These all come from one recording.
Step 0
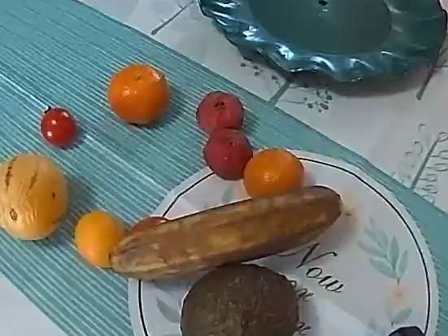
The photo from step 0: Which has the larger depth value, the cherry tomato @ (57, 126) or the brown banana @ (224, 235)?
cherry tomato

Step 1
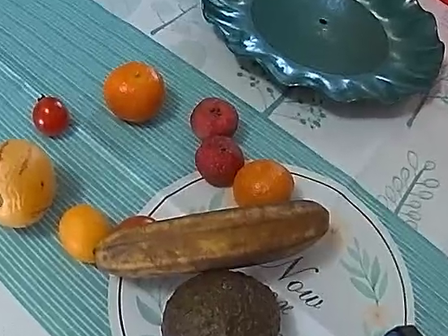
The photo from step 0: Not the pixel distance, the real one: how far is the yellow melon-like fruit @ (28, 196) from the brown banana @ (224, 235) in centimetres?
12.2

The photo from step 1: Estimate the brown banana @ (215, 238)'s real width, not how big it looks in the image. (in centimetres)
3.1

